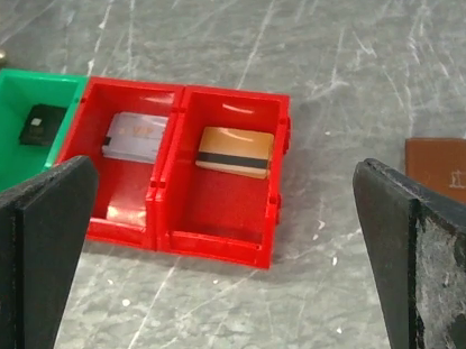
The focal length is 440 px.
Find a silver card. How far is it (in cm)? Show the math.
Position in the image: (134, 137)
Opposite edges: (130, 160), (138, 114)
Size in pixels = √((138 - 130)² + (160 - 114)²) = 47 px
Real size ≈ 6.1 cm
Distance from the camera = focal length × real size / size in pixels = 440 × 6.1 / 47 = 57.1 cm
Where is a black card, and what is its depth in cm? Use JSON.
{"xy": [42, 125], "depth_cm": 57.5}
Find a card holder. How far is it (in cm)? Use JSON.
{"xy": [445, 172], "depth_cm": 48.5}
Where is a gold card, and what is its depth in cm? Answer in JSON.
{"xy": [235, 152], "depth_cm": 53.4}
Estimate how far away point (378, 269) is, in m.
0.124
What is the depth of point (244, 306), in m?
0.456
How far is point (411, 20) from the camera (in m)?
0.624
